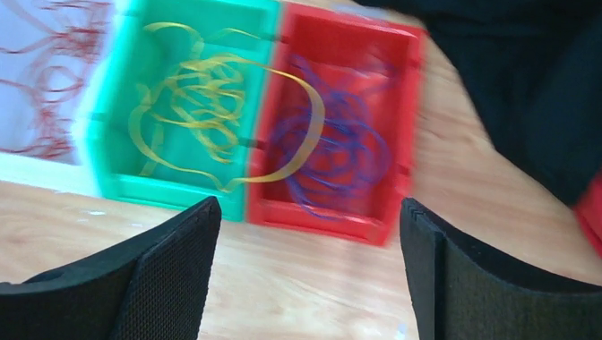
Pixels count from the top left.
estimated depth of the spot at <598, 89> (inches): 11.4
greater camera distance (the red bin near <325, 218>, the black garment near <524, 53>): black garment
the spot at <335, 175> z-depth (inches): 14.2
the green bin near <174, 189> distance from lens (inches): 12.5
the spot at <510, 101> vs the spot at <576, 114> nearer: spot at <576, 114>
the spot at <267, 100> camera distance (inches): 11.6
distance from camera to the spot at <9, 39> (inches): 13.3
